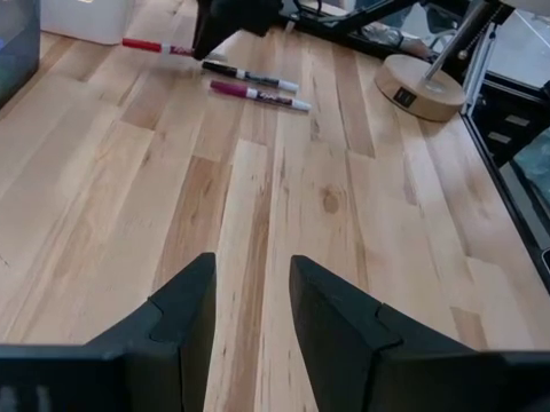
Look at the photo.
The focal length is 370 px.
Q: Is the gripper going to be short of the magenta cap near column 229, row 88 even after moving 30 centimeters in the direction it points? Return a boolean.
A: True
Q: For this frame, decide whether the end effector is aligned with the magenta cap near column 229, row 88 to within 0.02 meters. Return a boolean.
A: False
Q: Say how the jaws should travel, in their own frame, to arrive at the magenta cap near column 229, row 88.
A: Left: 0.7 centimeters, then up: 3.8 centimeters, then forward: 39.8 centimeters
